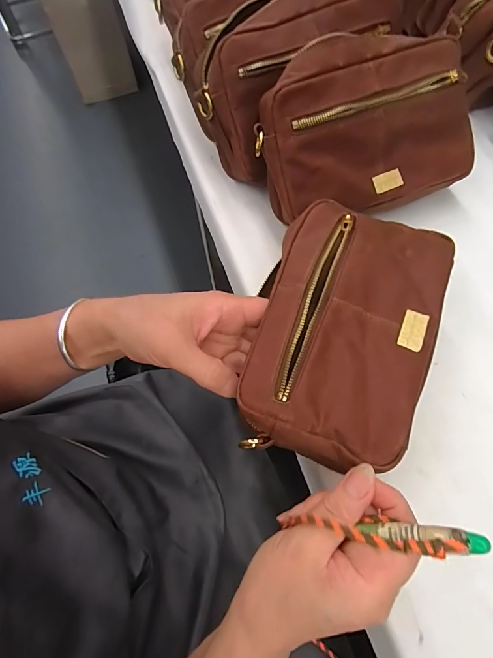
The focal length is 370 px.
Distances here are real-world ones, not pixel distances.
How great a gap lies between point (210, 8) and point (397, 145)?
0.212m

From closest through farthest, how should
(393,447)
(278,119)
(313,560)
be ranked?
(313,560) → (393,447) → (278,119)

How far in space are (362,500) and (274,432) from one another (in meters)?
0.067

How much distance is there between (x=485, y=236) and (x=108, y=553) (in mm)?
443

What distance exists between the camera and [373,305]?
0.252 meters

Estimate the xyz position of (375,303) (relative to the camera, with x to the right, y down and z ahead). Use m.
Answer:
(0.088, -0.017, 0.252)

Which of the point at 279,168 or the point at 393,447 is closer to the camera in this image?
the point at 393,447

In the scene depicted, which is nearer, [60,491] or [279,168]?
[60,491]

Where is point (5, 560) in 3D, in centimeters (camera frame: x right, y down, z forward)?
(-14.9, 14.3, 22.9)

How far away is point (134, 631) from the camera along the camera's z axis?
32.1 centimetres

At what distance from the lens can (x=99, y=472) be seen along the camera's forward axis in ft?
1.249

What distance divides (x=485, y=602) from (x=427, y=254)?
0.237m

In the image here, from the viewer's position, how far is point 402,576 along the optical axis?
19.3 cm

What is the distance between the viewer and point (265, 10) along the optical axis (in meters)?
0.318

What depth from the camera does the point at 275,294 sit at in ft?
0.851

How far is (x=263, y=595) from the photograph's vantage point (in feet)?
0.681

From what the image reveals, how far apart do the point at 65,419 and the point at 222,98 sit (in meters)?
0.397

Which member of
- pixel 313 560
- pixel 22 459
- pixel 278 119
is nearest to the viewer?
pixel 313 560

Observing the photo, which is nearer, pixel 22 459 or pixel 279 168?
pixel 22 459

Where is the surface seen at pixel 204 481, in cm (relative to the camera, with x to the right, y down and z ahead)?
(-5.4, 19.6, 47.8)

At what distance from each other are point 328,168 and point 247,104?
3.68 inches

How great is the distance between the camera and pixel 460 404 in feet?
0.990

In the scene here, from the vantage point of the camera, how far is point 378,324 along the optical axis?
9.84 inches
